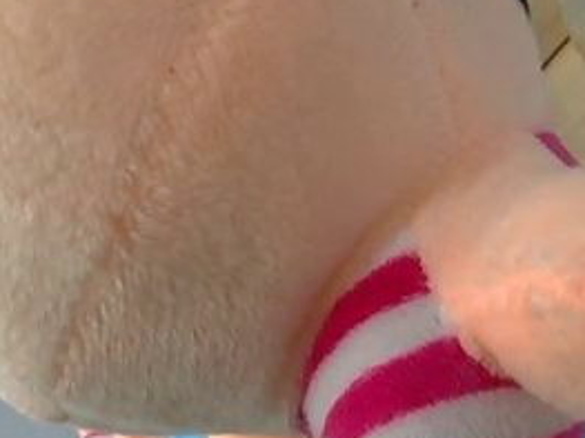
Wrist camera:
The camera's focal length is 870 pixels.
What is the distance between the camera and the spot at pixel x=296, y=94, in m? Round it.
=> 0.09 meters
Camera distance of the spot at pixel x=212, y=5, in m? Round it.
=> 0.09 meters
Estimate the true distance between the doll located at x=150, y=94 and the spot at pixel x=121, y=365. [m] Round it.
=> 0.03 meters
